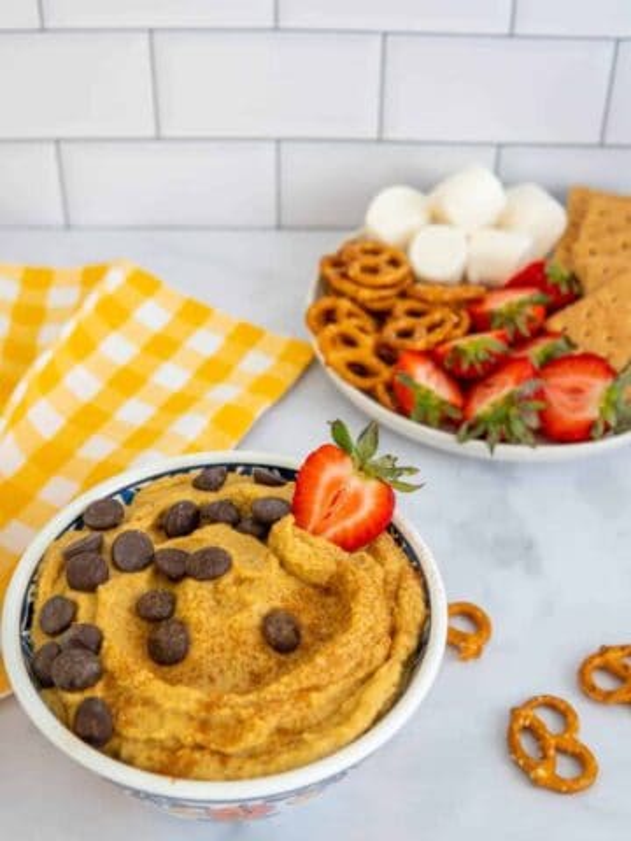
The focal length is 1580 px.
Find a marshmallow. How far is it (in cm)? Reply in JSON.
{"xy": [468, 198], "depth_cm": 67.2}
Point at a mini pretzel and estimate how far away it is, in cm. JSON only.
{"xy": [551, 745], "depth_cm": 47.9}
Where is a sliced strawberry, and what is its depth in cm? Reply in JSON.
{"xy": [347, 489], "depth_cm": 47.3}
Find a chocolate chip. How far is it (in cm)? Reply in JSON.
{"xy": [169, 642], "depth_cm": 44.3}
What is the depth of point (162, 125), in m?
0.692
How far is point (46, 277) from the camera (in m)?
0.673
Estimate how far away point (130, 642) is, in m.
0.449
